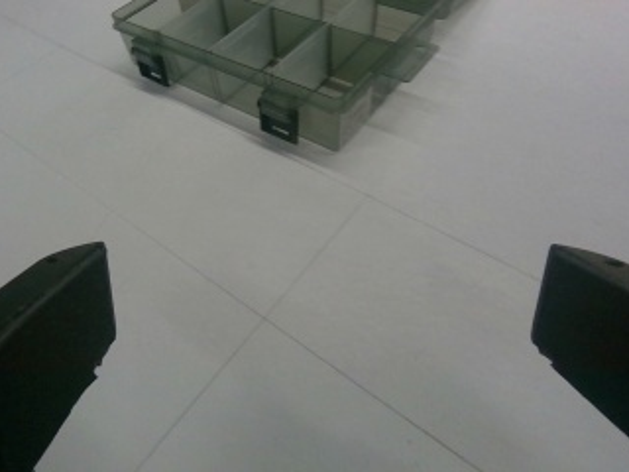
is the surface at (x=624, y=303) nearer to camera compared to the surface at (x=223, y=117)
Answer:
Yes.
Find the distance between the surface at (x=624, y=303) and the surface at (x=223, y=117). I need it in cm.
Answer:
The distance of the surface at (x=624, y=303) from the surface at (x=223, y=117) is about 26.0 cm.
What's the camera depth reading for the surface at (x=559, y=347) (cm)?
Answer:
The scene depth at the surface at (x=559, y=347) is 9.0 cm.
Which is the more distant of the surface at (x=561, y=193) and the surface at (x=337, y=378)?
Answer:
Of the surface at (x=561, y=193) and the surface at (x=337, y=378), the one with the larger depth is the surface at (x=561, y=193).
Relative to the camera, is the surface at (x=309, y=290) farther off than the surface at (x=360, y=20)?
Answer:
No.
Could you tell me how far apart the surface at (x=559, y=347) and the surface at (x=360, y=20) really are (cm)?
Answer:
Measured point to point, the surface at (x=559, y=347) and the surface at (x=360, y=20) are 28.0 cm apart.
